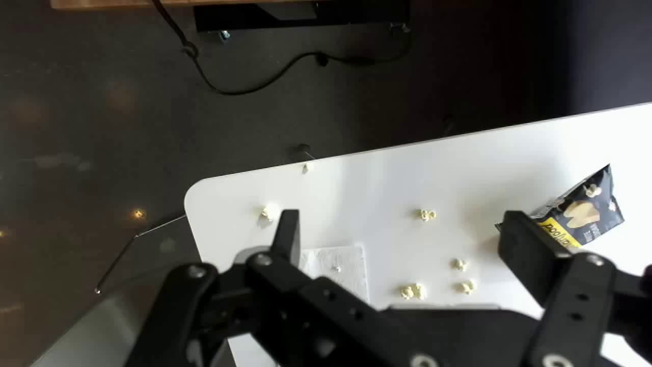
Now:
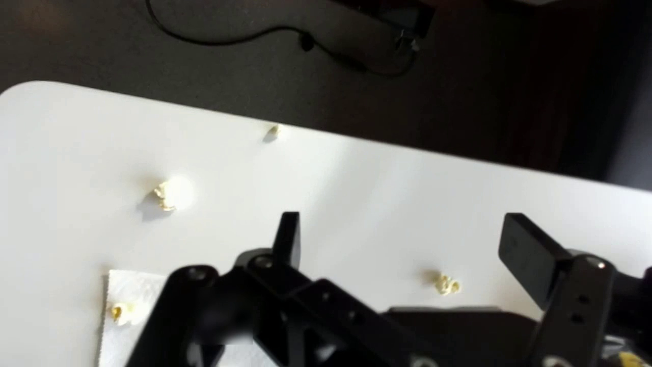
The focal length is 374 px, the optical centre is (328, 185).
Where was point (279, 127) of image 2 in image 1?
[307, 164]
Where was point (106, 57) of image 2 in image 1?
[193, 127]
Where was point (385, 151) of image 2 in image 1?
[364, 156]
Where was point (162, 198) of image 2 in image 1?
[266, 215]
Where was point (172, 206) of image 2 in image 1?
[271, 218]
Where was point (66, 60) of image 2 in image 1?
[169, 138]
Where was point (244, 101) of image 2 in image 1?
[293, 121]
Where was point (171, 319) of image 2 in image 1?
on the gripper
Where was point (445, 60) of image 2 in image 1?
[437, 27]
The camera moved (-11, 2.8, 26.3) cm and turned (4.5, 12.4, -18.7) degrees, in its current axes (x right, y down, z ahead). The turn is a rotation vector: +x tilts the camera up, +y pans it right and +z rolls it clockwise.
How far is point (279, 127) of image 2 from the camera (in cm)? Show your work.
In image 1: (307, 164)
Lens distortion: small
With the camera's turn undone = (307, 164) rotated by (-4.5, -12.4, 18.7) degrees = (228, 174)
Shift in x = 228 - 279 = -51 px
Pixels from centre = 228 - 328 = -100 px
Depth = (focal length · move right - pixels from centre · move ahead) / shift = (374 · (-11) - (-100) · 26.3) / (-51) = (-4114 - (-2630)) / (-51) = -1484 / (-51) = 29.1 cm
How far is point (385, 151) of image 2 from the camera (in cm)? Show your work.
In image 1: (364, 156)
Lens distortion: small
With the camera's turn undone = (364, 156) rotated by (-4.5, -12.4, 18.7) degrees = (287, 185)
Shift in x = 287 - 385 = -98 px
Pixels from centre = 287 - 328 = -41 px
Depth = (focal length · move right - pixels from centre · move ahead) / shift = (374 · (-11) - (-41) · 26.3) / (-98) = (-4114 - (-1078.3)) / (-98) = -3035.7 / (-98) = 31.0 cm
